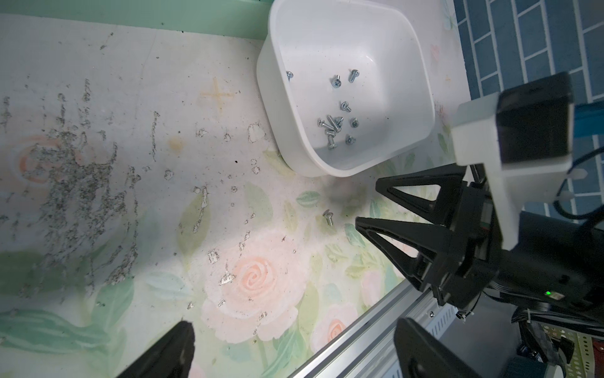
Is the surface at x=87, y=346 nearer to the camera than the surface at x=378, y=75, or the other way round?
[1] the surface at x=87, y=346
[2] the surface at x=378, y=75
1
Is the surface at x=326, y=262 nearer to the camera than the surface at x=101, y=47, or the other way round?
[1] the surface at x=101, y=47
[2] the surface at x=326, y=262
1
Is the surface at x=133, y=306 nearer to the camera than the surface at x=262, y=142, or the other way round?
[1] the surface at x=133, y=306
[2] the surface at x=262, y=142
1
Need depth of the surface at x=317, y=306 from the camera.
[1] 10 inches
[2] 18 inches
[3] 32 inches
1
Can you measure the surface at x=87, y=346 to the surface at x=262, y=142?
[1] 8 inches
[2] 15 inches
1
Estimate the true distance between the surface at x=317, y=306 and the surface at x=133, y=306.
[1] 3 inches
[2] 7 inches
2
